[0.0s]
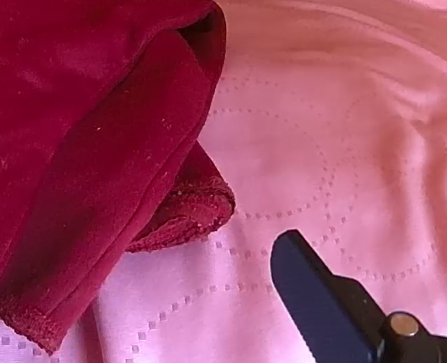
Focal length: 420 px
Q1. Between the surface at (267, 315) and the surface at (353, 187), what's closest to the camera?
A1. The surface at (267, 315).

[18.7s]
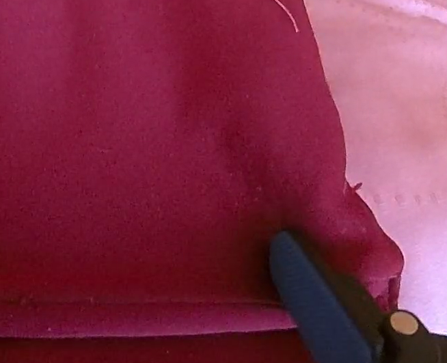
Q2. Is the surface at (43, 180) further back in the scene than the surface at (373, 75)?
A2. No.

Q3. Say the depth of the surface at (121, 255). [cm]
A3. 10.8cm.

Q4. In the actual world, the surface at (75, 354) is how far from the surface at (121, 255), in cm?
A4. 2.9cm.

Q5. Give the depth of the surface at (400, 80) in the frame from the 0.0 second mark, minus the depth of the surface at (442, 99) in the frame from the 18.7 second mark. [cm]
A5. 14.8cm.

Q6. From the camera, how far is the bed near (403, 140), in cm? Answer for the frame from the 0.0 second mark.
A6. 29.5cm.

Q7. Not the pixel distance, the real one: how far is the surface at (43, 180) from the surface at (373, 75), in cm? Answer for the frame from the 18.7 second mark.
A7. 16.9cm.

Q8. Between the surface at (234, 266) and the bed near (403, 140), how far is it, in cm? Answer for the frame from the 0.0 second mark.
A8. 16.5cm.

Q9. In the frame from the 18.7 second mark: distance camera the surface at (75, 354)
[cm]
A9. 9.4cm.

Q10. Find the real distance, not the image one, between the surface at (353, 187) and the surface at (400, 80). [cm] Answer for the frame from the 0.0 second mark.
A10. 15.4cm.

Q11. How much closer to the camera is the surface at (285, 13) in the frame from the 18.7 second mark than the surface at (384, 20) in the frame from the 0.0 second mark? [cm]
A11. 32.6cm.

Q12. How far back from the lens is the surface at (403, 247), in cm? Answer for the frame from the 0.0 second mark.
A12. 24.4cm.

